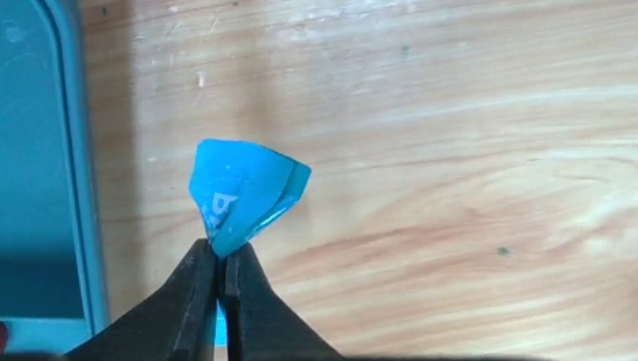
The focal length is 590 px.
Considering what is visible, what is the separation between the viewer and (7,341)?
19.5 centimetres

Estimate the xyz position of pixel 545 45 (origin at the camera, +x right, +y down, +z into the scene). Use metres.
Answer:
(0.061, -0.037, 0.168)

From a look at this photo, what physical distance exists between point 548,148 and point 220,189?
10.7 cm

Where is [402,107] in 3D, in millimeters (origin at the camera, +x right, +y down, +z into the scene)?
(23, -21, 172)

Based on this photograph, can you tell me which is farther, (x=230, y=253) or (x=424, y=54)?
(x=424, y=54)

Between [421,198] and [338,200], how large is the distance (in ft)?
0.09

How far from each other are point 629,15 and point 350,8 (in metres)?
0.07

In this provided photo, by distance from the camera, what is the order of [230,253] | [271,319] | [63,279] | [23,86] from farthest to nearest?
[63,279] > [23,86] > [230,253] > [271,319]

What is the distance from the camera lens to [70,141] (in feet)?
0.45

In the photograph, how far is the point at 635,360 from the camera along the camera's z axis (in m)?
0.24

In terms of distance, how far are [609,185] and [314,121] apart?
0.321ft

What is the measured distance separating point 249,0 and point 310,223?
7.4 centimetres

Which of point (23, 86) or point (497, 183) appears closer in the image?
point (23, 86)

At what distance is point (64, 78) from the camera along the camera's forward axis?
131 millimetres

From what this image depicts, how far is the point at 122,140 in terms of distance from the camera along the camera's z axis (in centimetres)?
16.5

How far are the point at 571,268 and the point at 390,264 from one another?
0.06 metres

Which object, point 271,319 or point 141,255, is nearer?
point 271,319

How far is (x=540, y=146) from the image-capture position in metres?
0.18

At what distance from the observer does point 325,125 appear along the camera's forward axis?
172mm

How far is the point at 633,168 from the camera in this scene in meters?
0.19

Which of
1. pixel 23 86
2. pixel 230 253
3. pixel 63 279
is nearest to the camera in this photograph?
pixel 230 253

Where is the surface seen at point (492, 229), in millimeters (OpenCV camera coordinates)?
(56, 16, 200)

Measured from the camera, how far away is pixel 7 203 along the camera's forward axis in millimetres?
169
